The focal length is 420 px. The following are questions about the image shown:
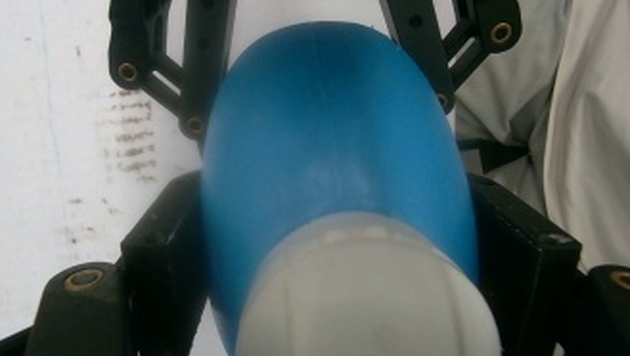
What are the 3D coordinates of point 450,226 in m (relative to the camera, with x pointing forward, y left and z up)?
(0.080, -0.026, -0.009)

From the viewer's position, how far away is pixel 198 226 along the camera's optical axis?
3.42 inches

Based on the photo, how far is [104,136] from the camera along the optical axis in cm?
30.4

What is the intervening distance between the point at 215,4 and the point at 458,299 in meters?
0.088

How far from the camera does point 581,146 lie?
0.412 meters

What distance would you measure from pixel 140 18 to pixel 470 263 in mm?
95

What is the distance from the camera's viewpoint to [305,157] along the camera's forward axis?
0.076 metres

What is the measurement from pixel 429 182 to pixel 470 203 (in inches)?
0.64

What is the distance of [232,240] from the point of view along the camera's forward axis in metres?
0.079

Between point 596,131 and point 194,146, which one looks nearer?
point 194,146

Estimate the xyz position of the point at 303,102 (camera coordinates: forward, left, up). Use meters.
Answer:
(0.082, 0.002, 0.015)

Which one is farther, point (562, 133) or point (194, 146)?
point (562, 133)

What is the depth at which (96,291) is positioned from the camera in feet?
0.217

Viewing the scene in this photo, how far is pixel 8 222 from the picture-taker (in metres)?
0.310

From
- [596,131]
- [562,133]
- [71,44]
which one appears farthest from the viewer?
[562,133]

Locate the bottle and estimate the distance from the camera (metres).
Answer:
(334, 136), 0.077 metres

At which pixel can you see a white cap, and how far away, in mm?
(370, 333), 54 mm

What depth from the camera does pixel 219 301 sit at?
84mm

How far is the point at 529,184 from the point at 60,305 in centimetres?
48.7
